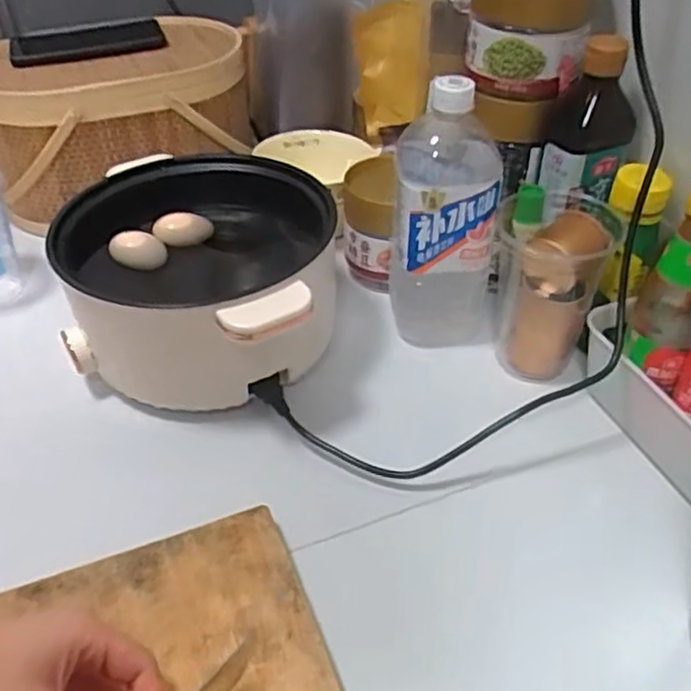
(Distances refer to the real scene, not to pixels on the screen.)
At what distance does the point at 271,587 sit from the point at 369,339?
10.25 inches

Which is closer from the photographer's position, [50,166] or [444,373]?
[444,373]

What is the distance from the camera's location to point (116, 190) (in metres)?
0.63

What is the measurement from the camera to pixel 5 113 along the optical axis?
68.4cm

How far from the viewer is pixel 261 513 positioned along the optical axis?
1.585 ft

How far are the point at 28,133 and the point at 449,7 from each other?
420 mm

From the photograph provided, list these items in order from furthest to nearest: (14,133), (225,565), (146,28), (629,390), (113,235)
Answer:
(146,28)
(14,133)
(113,235)
(629,390)
(225,565)

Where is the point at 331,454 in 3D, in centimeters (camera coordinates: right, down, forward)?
(-1.1, 8.2, 53.1)

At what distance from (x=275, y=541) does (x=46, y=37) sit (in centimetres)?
63.8

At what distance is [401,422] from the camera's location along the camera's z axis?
21.74 inches

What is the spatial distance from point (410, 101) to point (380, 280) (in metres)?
0.19

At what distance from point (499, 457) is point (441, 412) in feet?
0.19

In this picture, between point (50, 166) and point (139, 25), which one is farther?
point (139, 25)

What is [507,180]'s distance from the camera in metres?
0.61

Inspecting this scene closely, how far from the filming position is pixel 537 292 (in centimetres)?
54.3

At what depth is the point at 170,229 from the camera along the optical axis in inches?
24.11

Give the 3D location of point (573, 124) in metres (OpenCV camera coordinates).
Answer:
(0.180, -0.175, 0.558)

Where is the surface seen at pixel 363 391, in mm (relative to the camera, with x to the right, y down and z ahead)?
(15, 38, 587)

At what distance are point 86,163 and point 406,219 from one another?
0.36 m

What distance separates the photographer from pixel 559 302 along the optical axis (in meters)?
0.54

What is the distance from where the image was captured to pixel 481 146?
0.58 metres

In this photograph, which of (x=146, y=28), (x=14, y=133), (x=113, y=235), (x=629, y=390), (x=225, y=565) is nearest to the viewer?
(x=225, y=565)

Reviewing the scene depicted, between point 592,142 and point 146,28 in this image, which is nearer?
point 592,142
